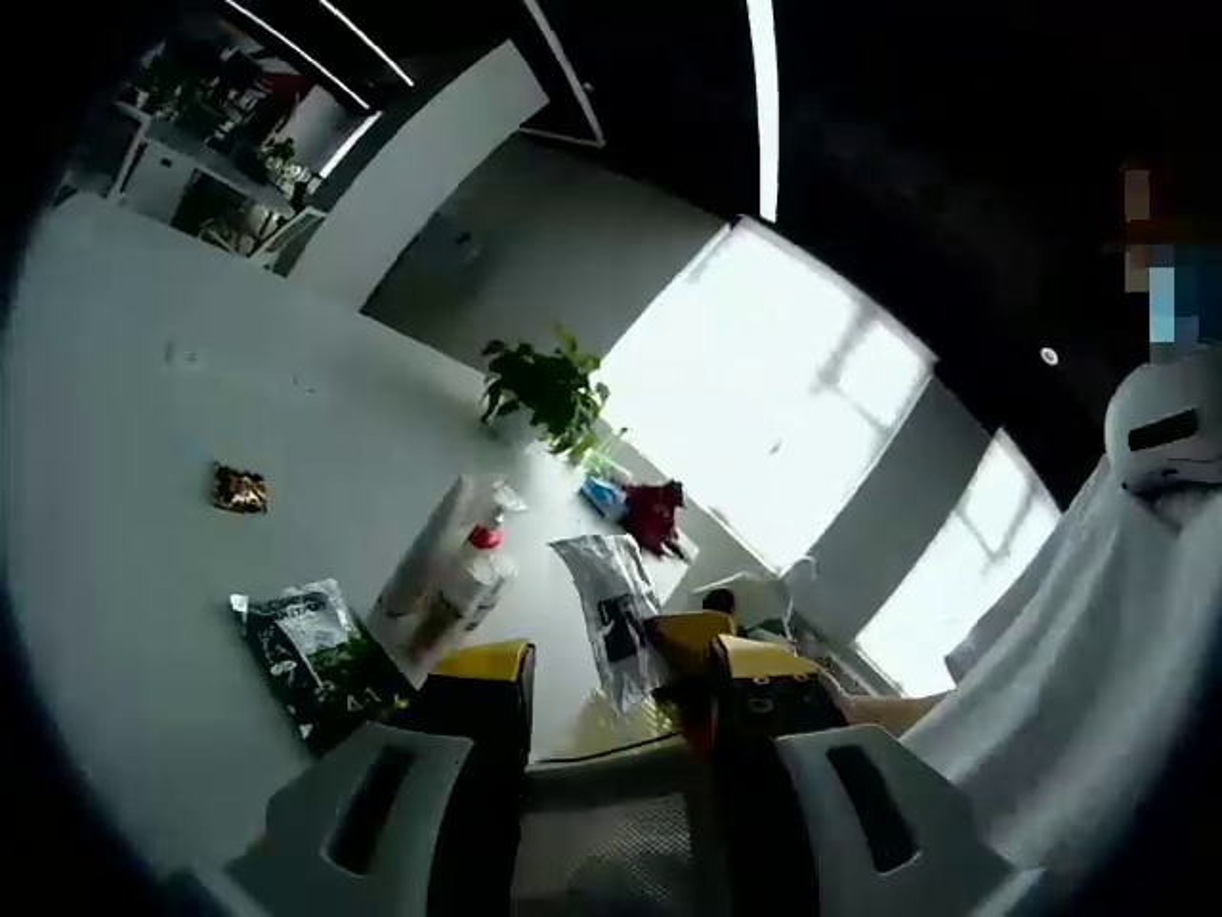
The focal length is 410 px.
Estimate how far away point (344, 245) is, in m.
2.015
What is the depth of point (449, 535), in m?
0.281
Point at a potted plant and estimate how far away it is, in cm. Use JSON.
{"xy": [548, 386], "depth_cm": 102.1}
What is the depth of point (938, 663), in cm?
185.4
